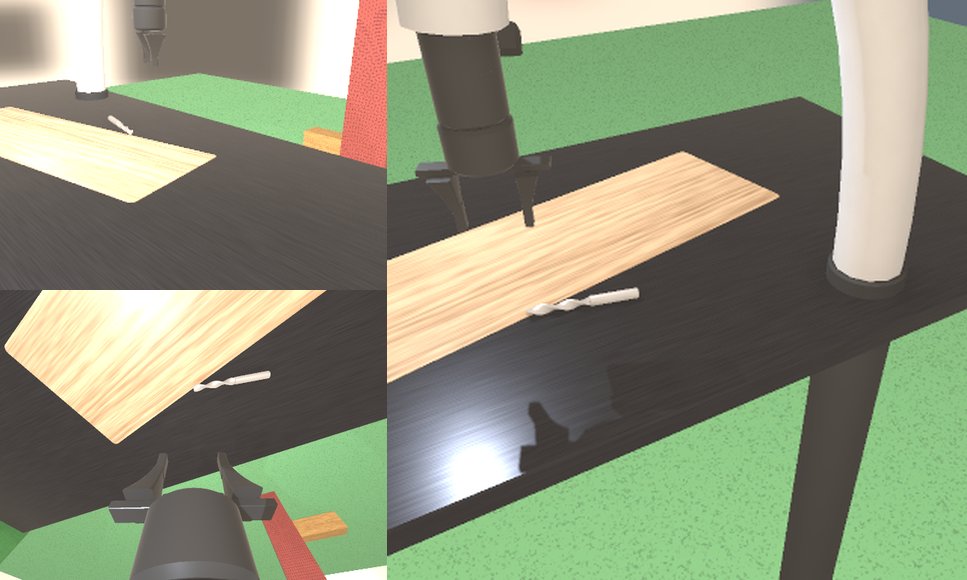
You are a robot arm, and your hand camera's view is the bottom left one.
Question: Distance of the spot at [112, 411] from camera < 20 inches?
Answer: Yes

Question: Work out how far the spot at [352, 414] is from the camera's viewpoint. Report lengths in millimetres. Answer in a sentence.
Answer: In this image, the depth of the spot at [352, 414] is roughly 283 millimetres.

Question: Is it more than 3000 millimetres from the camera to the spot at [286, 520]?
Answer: No

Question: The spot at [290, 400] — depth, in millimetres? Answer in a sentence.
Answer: Looking through the camera, the spot at [290, 400] is about 268 millimetres away.

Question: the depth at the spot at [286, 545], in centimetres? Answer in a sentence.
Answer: Along the camera's viewing axis, the spot at [286, 545] is 126.8 centimetres out.

